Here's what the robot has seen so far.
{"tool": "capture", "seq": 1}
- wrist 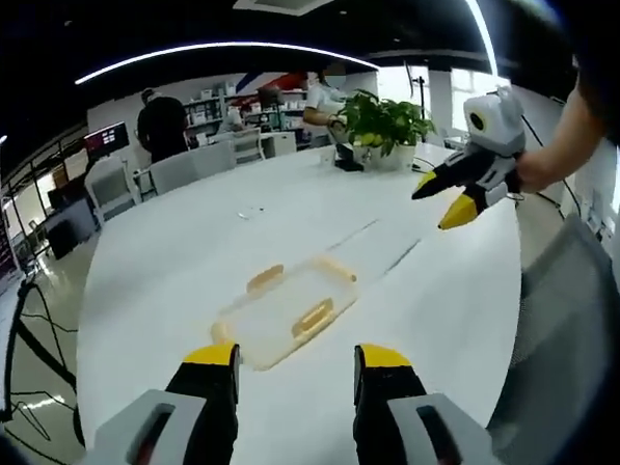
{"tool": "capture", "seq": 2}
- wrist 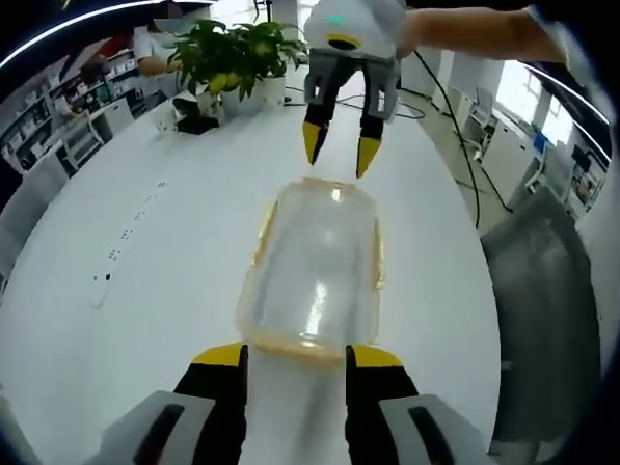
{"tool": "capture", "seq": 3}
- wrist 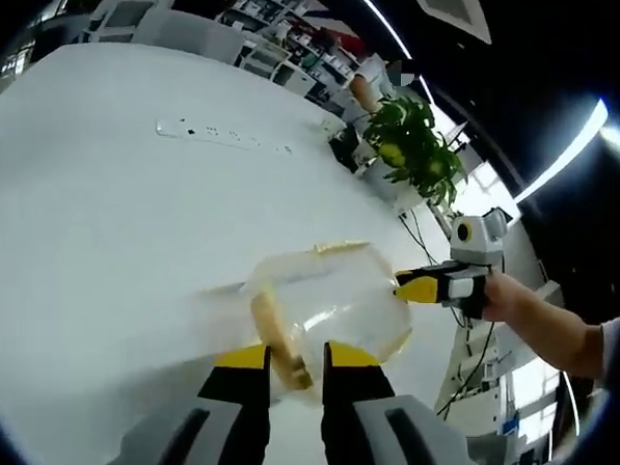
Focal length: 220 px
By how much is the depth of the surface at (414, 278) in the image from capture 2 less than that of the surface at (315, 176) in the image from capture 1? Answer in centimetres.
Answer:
51.8 cm.
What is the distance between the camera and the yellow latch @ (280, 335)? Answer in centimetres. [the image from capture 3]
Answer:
Approx. 10.5 cm.
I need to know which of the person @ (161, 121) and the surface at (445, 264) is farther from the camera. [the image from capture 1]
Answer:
The person @ (161, 121).
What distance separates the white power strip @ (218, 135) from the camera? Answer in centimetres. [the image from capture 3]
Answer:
Approx. 30.0 cm.
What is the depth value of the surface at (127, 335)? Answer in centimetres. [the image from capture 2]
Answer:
Approx. 17.6 cm.
